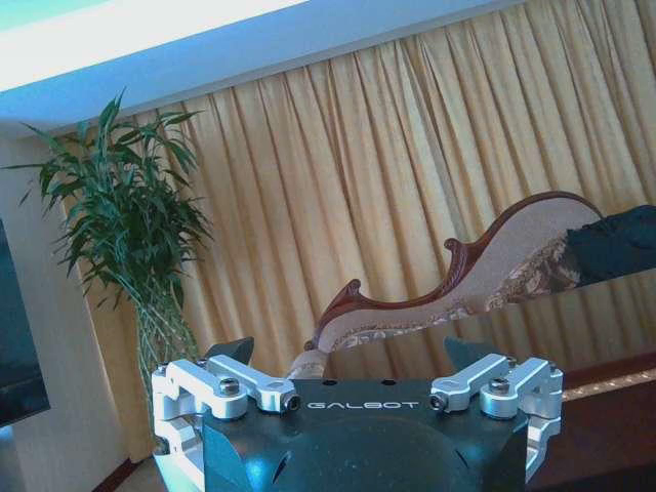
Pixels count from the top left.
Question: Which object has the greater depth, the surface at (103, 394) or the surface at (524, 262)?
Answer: surface at (103, 394)

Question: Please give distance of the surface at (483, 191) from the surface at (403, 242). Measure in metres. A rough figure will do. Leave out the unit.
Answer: 0.6

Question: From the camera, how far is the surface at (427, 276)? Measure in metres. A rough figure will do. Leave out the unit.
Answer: 2.7

